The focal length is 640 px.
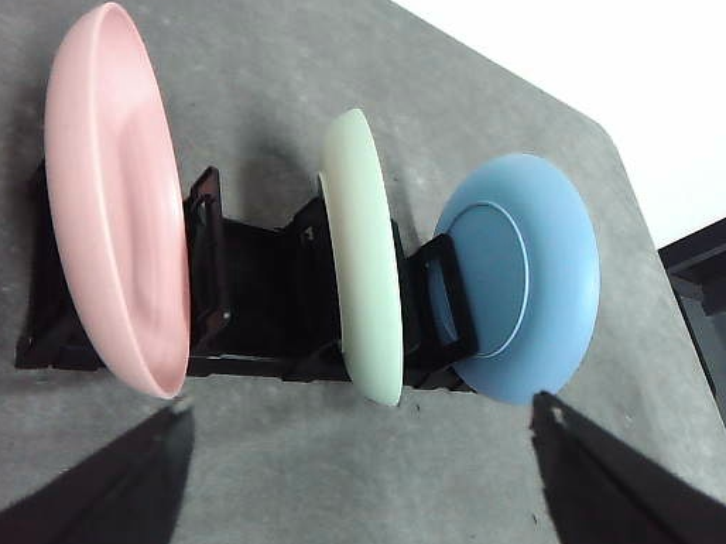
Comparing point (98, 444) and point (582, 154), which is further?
point (582, 154)

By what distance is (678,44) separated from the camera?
970 mm

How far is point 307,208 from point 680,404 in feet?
2.151

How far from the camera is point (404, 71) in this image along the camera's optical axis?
0.769 metres

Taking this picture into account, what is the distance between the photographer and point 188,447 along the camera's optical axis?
0.397 feet

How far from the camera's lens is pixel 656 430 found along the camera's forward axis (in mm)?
792

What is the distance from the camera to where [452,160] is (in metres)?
0.754

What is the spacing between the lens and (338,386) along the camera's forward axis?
49.3 centimetres

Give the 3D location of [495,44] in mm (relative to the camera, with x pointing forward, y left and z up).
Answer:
(927, -191, 330)

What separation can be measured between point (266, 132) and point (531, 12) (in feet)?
1.656

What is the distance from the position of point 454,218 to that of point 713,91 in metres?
0.777

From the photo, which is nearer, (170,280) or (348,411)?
(170,280)

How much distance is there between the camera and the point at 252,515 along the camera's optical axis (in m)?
0.402

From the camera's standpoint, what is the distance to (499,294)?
48.3cm

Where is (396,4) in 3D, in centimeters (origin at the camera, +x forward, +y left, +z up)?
(82.8, -4.3, 34.7)

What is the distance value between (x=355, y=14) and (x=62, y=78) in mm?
551

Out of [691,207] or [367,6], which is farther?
[691,207]
